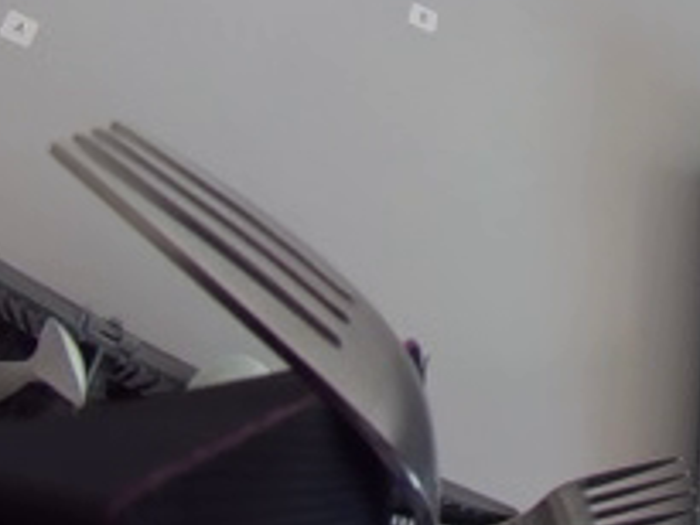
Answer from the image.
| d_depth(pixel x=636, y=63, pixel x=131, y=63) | 13.9 centimetres |
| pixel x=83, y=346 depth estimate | 23.0 centimetres |
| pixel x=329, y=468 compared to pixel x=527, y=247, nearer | pixel x=329, y=468 |
